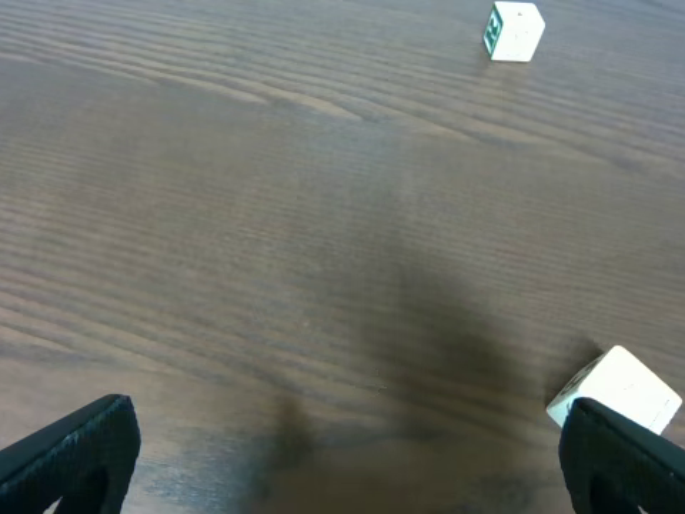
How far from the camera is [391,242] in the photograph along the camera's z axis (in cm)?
24.3

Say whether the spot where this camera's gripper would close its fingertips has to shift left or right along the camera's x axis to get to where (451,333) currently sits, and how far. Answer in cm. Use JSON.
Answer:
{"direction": "right", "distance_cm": 5.1}

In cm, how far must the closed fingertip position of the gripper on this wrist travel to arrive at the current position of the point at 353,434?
10.1

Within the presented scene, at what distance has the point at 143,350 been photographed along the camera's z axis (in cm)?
20.2

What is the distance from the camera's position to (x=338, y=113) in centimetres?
29.6

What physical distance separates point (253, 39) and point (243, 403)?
0.26 m

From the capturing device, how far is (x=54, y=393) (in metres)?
0.19

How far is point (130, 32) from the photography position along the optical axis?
330 millimetres

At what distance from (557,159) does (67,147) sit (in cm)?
29.2

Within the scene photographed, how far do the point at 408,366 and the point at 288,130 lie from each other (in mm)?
160

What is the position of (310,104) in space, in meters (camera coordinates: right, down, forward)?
(-0.021, -0.098, 0.299)

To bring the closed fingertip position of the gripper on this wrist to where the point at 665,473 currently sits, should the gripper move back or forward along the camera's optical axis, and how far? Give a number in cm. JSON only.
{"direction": "back", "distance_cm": 3.0}

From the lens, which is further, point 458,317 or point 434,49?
point 434,49

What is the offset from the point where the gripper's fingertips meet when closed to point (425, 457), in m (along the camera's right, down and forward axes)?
(0.034, 0.047, 0.090)

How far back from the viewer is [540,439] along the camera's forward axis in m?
0.19

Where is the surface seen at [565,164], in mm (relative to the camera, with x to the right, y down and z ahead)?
(138, -57, 284)

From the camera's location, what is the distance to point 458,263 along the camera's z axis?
0.24 meters

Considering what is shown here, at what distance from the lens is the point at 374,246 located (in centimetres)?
24.1

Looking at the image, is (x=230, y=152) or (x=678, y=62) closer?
(x=230, y=152)

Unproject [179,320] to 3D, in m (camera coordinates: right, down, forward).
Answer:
(-0.074, 0.029, 0.211)

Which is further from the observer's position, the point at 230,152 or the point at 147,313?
the point at 230,152

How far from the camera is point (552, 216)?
10.24 inches

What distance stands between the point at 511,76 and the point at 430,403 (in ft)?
0.82

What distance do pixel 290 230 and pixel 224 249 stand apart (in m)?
0.04

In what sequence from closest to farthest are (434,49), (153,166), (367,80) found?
(153,166)
(367,80)
(434,49)

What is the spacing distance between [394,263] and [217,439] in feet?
0.38

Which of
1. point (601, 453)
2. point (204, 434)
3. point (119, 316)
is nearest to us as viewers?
point (601, 453)
